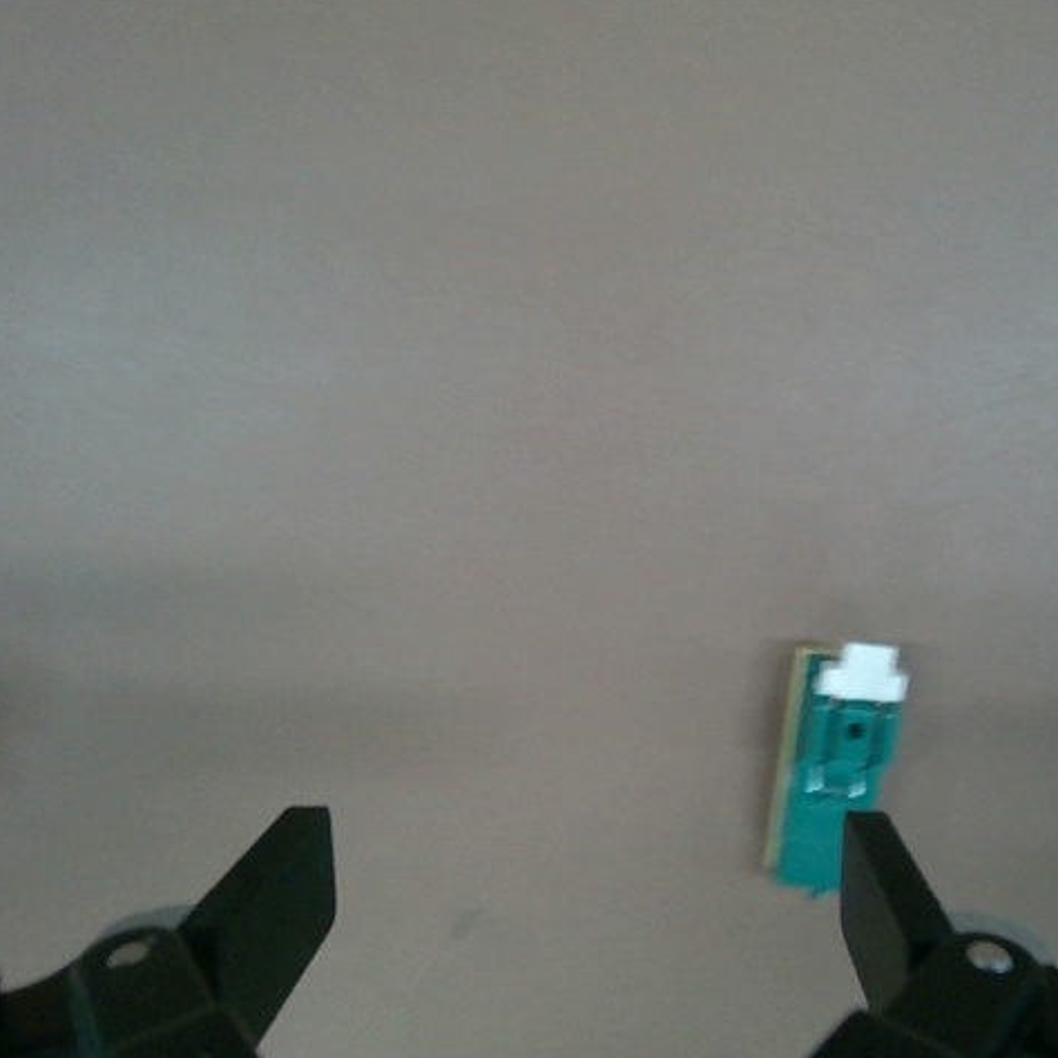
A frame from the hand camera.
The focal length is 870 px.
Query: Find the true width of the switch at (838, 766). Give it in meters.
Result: It's about 0.054 meters across.
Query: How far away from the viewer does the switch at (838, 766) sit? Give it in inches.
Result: 16.7 inches, roughly.
